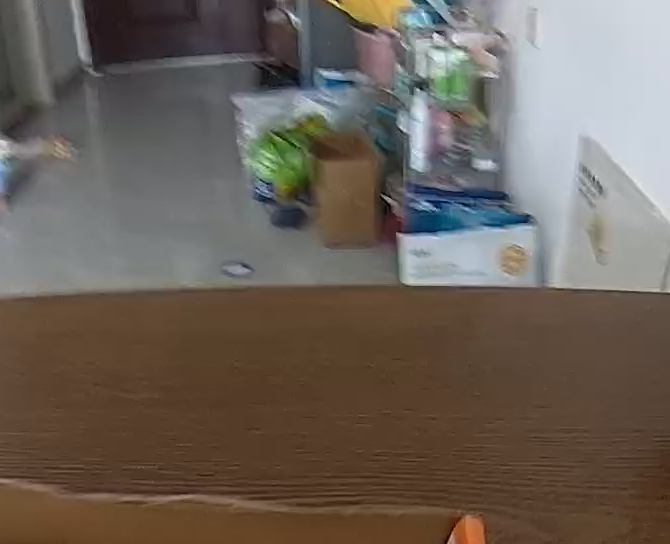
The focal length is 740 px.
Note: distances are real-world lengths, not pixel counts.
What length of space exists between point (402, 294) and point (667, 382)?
17.5 cm

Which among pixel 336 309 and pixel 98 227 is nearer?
pixel 336 309

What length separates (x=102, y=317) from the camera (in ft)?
1.494

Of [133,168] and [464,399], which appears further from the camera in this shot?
[133,168]

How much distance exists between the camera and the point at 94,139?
3.270 meters

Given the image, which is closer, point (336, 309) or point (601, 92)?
point (336, 309)

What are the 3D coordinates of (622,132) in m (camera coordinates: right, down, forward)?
(0.468, -0.243, 1.143)

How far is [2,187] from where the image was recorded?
2642 mm

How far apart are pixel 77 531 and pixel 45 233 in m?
2.364

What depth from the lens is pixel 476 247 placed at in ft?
5.183

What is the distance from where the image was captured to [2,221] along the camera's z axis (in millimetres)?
2526

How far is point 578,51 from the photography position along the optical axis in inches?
52.27

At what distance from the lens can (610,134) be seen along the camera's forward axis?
3.933 ft

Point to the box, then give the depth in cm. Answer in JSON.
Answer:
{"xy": [145, 534], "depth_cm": 23.6}

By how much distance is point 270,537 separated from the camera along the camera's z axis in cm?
23.2

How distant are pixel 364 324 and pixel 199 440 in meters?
0.134

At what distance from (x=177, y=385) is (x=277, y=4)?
4073 mm

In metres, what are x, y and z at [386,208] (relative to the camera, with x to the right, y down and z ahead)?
(0.149, -0.185, 2.150)
